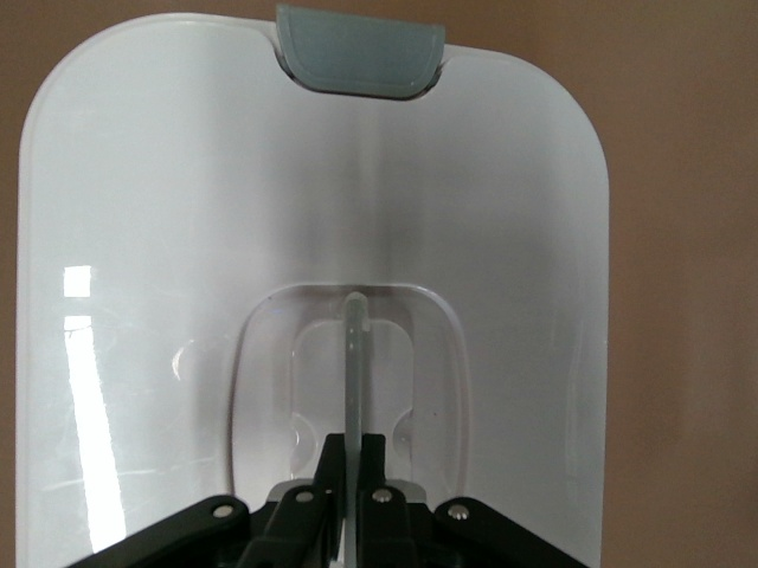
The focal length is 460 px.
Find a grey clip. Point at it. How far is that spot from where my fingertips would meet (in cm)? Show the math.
Where the fingertips would meet: at (353, 462), depth ≈ 16.4 cm
Grey clip: at (335, 52), depth ≈ 18.9 cm
Forward = object depth - fingertip depth = 18.9 - 16.4 = 2.5 cm
Right of the fingertips ≈ -0.9 cm
Down from the fingertips ≈ -16.0 cm
Straight-line distance = √(forward² + right² + down²) = √(2.5² + (-0.9)² + (-16.0)²) = 16.2 cm
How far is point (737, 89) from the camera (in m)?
0.403
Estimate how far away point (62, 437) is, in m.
0.165
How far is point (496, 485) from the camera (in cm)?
20.2
